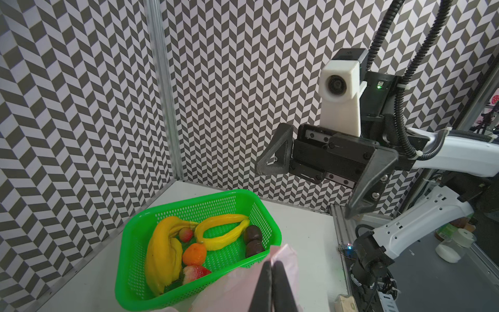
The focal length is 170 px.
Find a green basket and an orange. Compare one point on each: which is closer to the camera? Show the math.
Green basket: at (241, 202), depth ≈ 62.8 cm
Orange: at (195, 254), depth ≈ 46.5 cm
Comparison: 46.5 < 62.8
Closer to the camera: orange
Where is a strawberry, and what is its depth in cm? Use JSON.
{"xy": [195, 271], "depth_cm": 42.6}
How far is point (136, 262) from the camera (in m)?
0.415
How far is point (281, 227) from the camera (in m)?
0.647
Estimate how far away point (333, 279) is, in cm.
51.6
